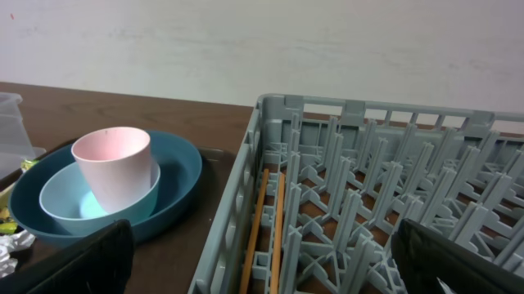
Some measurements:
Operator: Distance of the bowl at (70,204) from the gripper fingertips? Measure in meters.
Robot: 0.289 metres.
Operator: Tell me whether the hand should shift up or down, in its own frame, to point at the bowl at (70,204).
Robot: Down.
